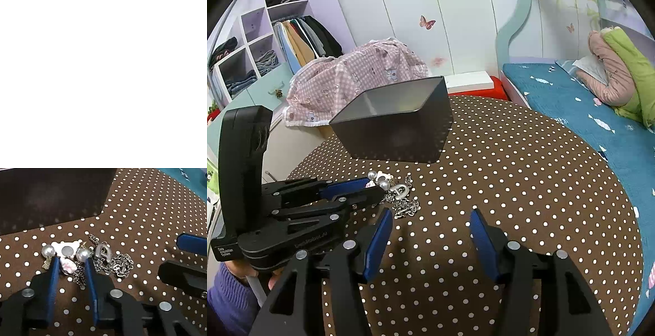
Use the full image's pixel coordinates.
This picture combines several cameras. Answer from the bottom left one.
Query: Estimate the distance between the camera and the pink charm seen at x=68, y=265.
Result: Looks like 12.2 centimeters.
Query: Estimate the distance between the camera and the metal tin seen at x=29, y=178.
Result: Looks like 9.1 centimeters.
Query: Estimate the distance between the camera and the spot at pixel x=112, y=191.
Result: Looks like 20.0 centimeters.
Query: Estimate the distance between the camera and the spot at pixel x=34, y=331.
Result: Looks like 10.0 centimeters.
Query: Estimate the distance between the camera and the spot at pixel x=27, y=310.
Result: Looks like 6.7 centimeters.
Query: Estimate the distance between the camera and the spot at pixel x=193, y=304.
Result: Looks like 15.0 centimeters.
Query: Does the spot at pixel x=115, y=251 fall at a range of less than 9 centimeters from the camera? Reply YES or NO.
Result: NO
